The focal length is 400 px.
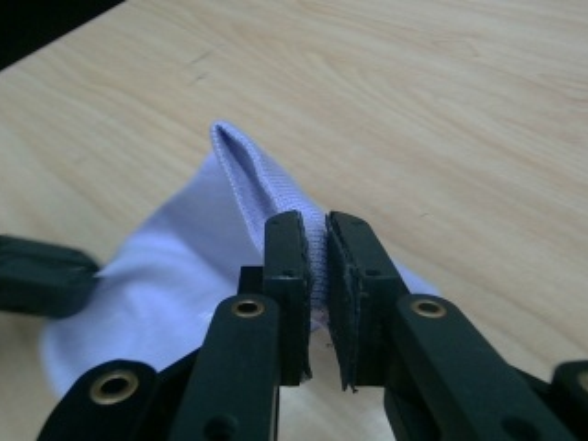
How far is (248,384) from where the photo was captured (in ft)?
0.175

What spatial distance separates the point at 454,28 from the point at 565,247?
17.9 cm

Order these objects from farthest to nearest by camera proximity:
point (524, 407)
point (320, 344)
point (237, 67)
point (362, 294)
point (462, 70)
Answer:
point (237, 67) > point (462, 70) > point (320, 344) > point (362, 294) > point (524, 407)

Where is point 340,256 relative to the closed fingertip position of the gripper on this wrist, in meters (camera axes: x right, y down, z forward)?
(0.006, 0.002, -0.023)

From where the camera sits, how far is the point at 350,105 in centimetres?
24.2

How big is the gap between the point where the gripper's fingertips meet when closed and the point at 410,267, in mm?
78

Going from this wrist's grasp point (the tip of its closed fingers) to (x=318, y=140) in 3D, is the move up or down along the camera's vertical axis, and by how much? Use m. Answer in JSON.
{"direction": "up", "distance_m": 0.052}

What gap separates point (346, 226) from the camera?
0.100 m

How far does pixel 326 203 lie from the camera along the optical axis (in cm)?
20.1

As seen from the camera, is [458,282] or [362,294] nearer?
[362,294]

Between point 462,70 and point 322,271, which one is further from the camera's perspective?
point 462,70

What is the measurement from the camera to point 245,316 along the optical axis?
0.222 ft

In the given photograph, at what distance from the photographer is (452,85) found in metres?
0.241

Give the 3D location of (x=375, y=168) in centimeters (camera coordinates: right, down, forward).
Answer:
(4.2, -2.7, 21.0)

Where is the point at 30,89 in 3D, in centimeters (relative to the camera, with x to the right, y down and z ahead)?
(-20.9, -10.4, 30.6)

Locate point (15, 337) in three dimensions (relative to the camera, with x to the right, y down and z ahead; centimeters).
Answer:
(-12.8, 5.4, 17.7)

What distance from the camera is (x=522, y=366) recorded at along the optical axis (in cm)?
14.5

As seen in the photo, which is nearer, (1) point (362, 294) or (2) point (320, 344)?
(1) point (362, 294)

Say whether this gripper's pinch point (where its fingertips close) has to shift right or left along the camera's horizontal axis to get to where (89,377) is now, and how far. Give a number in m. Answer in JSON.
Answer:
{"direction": "left", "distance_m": 0.034}

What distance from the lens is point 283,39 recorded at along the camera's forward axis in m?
0.298

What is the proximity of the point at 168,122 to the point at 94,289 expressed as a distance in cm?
12.3

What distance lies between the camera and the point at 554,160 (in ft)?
0.651

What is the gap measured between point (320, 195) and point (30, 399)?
156 millimetres

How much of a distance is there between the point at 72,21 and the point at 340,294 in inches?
17.01

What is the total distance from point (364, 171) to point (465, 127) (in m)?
0.062

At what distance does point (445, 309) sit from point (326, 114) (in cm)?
18.8

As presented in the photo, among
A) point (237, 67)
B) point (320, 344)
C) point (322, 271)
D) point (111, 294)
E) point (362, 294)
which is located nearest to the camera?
point (362, 294)
